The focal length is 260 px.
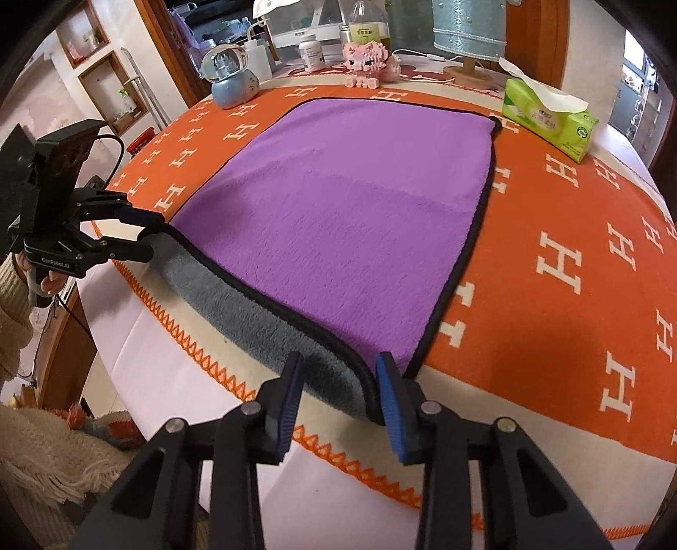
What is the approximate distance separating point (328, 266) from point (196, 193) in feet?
0.669

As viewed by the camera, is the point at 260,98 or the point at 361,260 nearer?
the point at 361,260

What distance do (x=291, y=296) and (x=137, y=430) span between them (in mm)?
186

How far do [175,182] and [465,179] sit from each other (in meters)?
0.370

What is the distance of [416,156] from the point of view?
21.5 centimetres

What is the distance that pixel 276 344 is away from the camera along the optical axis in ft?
0.471

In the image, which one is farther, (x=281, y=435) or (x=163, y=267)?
(x=163, y=267)

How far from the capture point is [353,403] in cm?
11.9

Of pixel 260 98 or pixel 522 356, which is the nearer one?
pixel 522 356

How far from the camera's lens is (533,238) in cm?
16.2

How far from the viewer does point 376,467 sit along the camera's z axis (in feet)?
0.391

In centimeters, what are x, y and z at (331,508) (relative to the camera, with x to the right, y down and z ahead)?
(-0.5, 12.6, 11.1)

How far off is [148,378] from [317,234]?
19.1 centimetres

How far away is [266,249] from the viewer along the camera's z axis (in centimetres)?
19.5

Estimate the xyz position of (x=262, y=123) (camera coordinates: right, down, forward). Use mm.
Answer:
(-119, -258, 324)

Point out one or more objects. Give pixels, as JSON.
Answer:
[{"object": "green tissue box", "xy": [550, 121]}]

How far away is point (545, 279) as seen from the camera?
14.6 cm

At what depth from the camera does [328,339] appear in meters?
0.133
